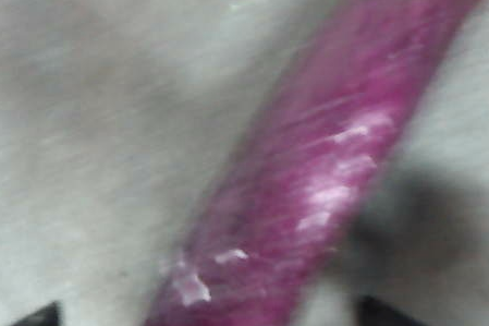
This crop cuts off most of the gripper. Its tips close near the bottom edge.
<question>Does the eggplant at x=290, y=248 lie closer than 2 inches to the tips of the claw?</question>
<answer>yes</answer>
